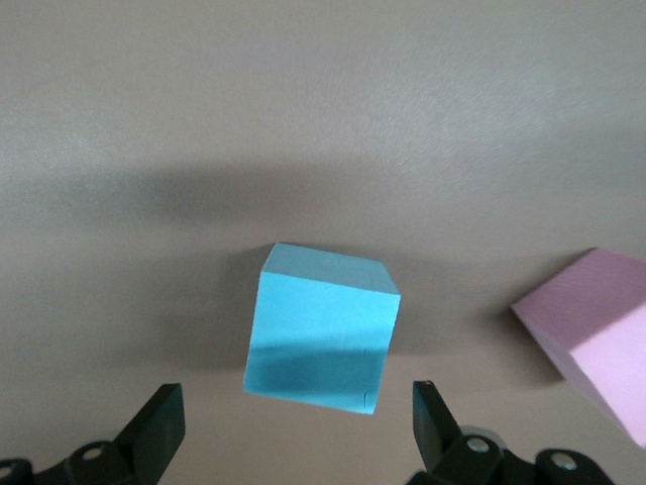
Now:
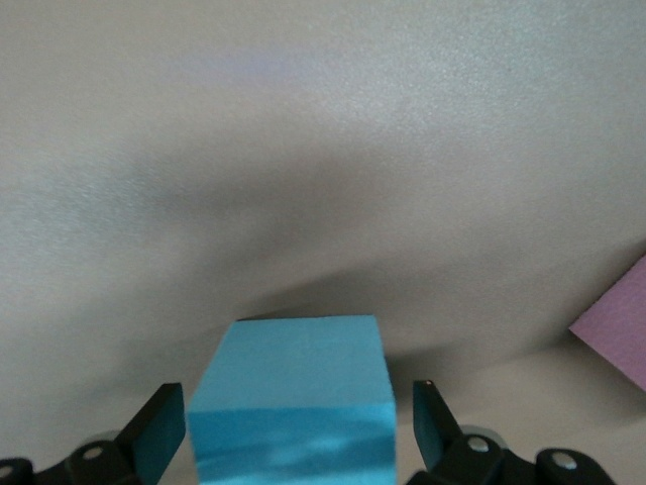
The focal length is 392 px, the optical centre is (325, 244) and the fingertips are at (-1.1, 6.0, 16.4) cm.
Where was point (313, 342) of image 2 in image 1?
[340, 263]
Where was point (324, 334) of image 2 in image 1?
[347, 262]
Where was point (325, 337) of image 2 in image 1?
[348, 263]
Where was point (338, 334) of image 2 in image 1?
[357, 264]
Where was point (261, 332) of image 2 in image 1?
[300, 252]
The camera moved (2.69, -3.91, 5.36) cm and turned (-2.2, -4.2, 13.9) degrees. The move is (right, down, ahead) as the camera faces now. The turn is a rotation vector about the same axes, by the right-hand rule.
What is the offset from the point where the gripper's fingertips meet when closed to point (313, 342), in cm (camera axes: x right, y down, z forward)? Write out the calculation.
In image 1: (340, 263)
Lens distortion: small
Corrected for the turn = (340, 263) rotated by (2.2, 4.2, -13.9) degrees = (371, 240)
Shift in y = 240 - 342 = -102 px
Pixels from centre = 240 - 244 = -4 px
Depth = (focal length · move down - pixels from centre · move ahead) / shift = (392 · (-3.91) - (-4) · 5.36) / (-102) = (-1532.72 - (-21.44)) / (-102) = -1511.28 / (-102) = 14.8 cm
Right of the camera = (x - centre x) · depth / focal length = (313 - 325) · 14.8 / 392 = -0.5 cm
Down from the camera = (y - centre y) · depth / focal length = (342 - 244) · 14.8 / 392 = 3.7 cm
Offset = (right, down, depth) - fingertips = (-0.5, 3.7, 14.8) - (-1.1, 6.0, 16.4) = (0.6, -2.3, -1.6) cm
Between the fingers? no
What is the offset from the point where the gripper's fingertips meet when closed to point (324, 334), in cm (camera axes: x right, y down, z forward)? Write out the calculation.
In image 1: (347, 262)
Lens distortion: small
Corrected for the turn = (347, 262) rotated by (2.2, 4.2, -13.9) degrees = (378, 238)
Shift in y = 238 - 334 = -96 px
Pixels from centre = 238 - 244 = -6 px
Depth = (focal length · move down - pixels from centre · move ahead) / shift = (392 · (-3.91) - (-6) · 5.36) / (-96) = (-1532.72 - (-32.16)) / (-96) = -1500.56 / (-96) = 15.6 cm
Right of the camera = (x - centre x) · depth / focal length = (324 - 325) · 15.6 / 392 = 0.0 cm
Down from the camera = (y - centre y) · depth / focal length = (334 - 244) · 15.6 / 392 = 3.6 cm
Offset = (right, down, depth) - fingertips = (0.0, 3.6, 15.6) - (-1.1, 6.0, 16.4) = (1.1, -2.4, -0.8) cm
Between the fingers? no
